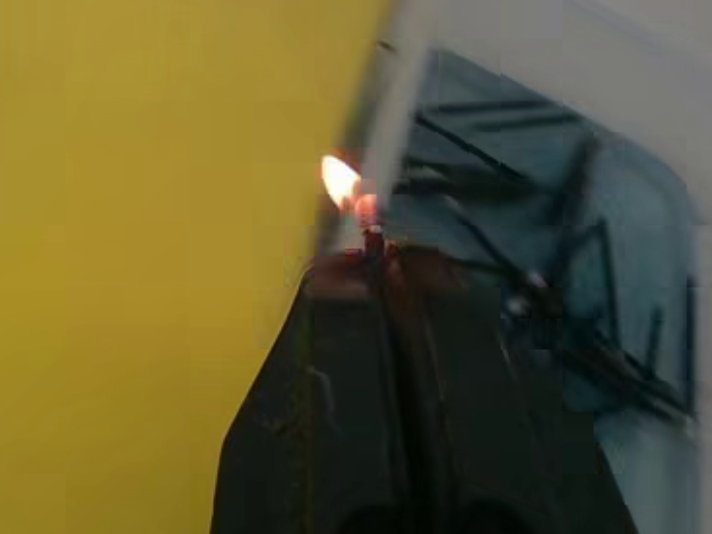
How far off is the spot at (460, 327) from whoever took this picture? Answer: 7.4 cm
Between the spot at (614, 243) and the spot at (627, 367), what's the distance? Answer: 4.5 cm
distance camera the spot at (550, 140) Answer: 27.8 cm
How far is the spot at (550, 140) away from the spot at (571, 261)? Answer: 4.8 cm
how far away is the spot at (627, 367) from the camera in this shot Answer: 25.3 cm
